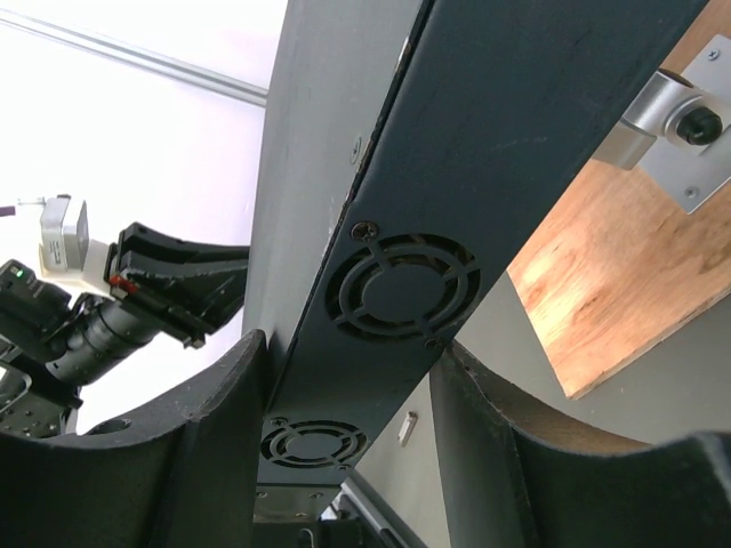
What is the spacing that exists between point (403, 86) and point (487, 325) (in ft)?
1.622

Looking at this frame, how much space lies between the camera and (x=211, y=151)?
0.929 m

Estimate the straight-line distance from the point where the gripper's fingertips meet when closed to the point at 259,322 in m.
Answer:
0.056

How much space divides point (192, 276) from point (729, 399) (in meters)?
0.397

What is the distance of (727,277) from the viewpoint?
300 mm

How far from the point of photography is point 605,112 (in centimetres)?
7.7

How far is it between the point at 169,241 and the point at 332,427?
0.945 ft

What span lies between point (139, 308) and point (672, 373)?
0.410 m

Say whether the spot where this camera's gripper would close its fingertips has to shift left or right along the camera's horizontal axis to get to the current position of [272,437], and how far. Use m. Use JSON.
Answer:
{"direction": "left", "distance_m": 0.028}

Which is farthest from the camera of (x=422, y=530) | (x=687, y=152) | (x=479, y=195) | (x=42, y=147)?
(x=42, y=147)

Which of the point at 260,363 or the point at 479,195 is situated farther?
the point at 260,363

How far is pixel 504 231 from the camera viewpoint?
95 millimetres

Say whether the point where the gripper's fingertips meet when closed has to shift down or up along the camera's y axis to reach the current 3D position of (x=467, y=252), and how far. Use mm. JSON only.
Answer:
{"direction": "up", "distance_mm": 26}

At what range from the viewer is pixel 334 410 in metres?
0.142

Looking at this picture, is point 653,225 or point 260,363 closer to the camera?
point 260,363

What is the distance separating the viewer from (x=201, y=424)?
0.076 m

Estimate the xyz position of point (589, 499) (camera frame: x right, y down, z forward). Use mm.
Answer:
(26, 26, 52)

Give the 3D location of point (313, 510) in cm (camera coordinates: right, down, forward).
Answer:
(-2.3, 10.5, 20.1)

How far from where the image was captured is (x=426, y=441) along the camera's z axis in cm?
60.9

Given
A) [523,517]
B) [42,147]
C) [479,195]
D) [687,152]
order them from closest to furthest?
[523,517] → [479,195] → [687,152] → [42,147]

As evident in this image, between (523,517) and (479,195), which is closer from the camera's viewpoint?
(523,517)

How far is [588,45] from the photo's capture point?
69mm

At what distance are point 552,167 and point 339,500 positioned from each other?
840 mm

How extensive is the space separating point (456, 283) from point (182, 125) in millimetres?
945

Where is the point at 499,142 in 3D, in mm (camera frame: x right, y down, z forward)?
(24, -24, 79)

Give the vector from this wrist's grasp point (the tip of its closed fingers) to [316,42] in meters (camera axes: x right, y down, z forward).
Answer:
(-0.015, -0.109, 0.020)

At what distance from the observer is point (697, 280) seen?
12.47 inches
